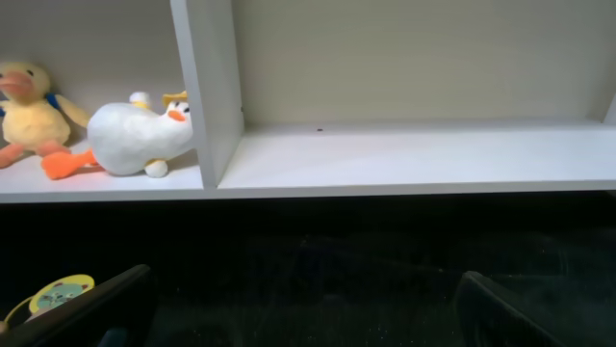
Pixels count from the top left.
The camera is separated from the yellow plush duck @ (35, 125) by thirty-eight centimetres.
The lateral correction needed for the white duck @ (138, 138) is to the left.
From the hand's current position, the yellow plush duck @ (35, 125) is to the left.
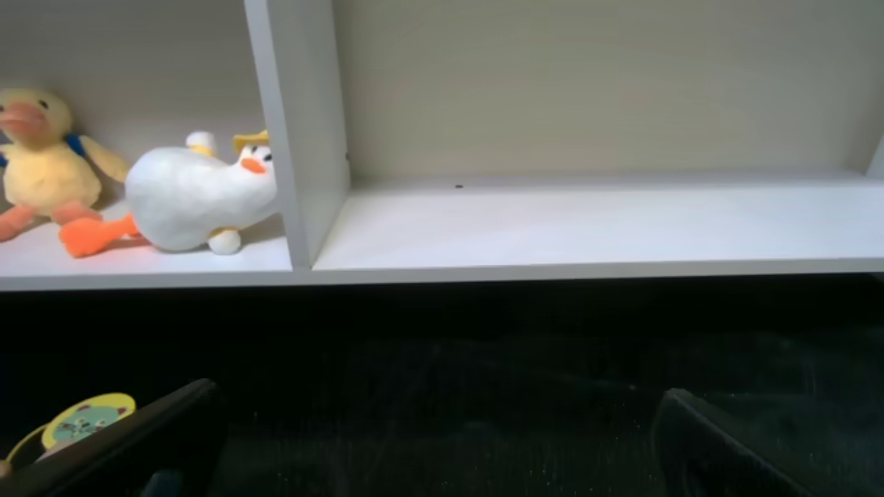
The camera is separated from the yellow plush duck @ (50, 180) by thirty-eight centimetres.
The lateral correction needed for the yellow plush duck @ (50, 180) is to the left.
From the hand's current position, the white plush duck @ (198, 199) is to the left.
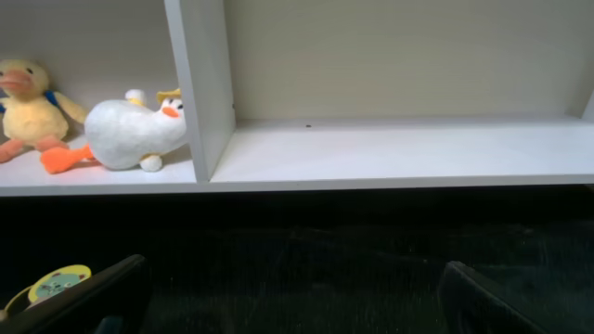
The camera is separated from the yellow duck @ (33, 122) by thirty-eight centimetres.
The lateral correction needed for the white duck @ (135, 134) is to the left.
From the hand's current position, the yellow duck @ (33, 122) is to the left.
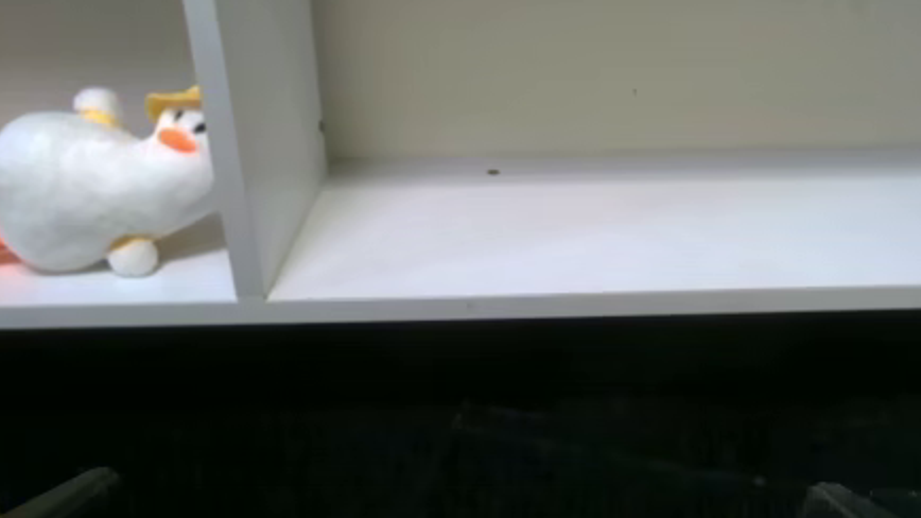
The camera is separated from the white plush duck by thirty-two centimetres.
The lateral correction needed for the white plush duck is to the left.
